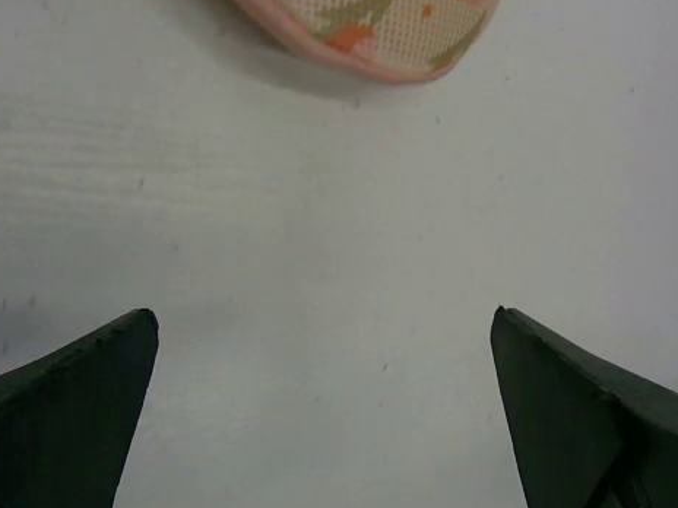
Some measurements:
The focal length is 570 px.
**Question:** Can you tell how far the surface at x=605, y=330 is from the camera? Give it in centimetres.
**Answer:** Roughly 44.1 cm

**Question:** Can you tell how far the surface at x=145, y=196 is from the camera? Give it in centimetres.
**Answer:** Roughly 21.4 cm

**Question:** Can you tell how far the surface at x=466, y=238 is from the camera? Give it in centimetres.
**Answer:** Roughly 33.0 cm

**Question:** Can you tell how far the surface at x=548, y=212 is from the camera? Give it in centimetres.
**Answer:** Roughly 38.2 cm

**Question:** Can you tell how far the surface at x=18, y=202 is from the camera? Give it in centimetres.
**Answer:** Roughly 18.8 cm

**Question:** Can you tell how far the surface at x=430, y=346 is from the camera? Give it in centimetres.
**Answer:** Roughly 31.5 cm

